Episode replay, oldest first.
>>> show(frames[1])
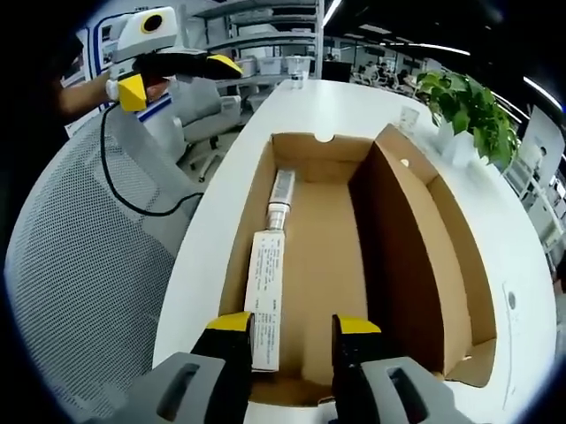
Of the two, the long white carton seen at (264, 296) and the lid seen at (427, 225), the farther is the lid.
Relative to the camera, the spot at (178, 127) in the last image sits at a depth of 107.7 centimeters.
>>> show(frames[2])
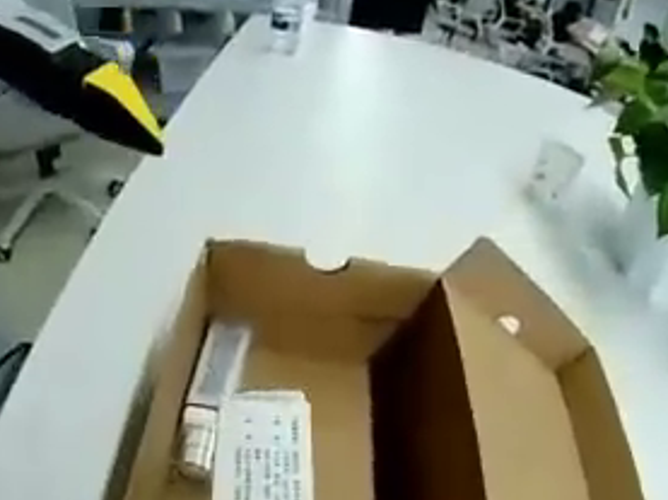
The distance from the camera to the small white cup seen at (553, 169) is 67.6 centimeters.
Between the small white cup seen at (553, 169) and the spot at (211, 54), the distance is 208.4 centimeters.
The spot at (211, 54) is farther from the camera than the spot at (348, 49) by 114.4 centimeters.
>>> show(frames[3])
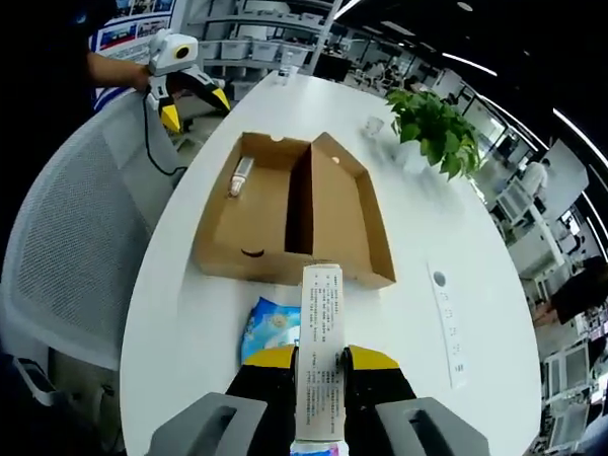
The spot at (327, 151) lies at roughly 46.4 centimeters from the camera.
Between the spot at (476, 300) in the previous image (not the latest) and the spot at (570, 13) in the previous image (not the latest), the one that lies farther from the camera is the spot at (570, 13) in the previous image (not the latest).
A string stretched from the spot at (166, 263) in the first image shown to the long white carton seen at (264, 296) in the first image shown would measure 19.1 centimeters.
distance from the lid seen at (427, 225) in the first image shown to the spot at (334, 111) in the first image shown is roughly 56.5 centimeters
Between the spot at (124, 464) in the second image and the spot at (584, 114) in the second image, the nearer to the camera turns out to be the spot at (124, 464) in the second image.
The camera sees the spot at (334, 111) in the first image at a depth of 55.5 centimeters.
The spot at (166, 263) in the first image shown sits 22.8 centimeters from the camera.
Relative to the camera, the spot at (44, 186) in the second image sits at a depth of 161.7 centimeters.
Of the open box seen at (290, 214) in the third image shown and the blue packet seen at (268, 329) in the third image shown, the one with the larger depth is the open box.
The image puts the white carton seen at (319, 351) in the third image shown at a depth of 10.8 centimeters.
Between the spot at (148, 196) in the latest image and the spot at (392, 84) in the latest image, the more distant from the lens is the spot at (392, 84) in the latest image.
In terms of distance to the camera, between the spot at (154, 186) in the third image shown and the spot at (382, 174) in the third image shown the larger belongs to the spot at (382, 174) in the third image shown.
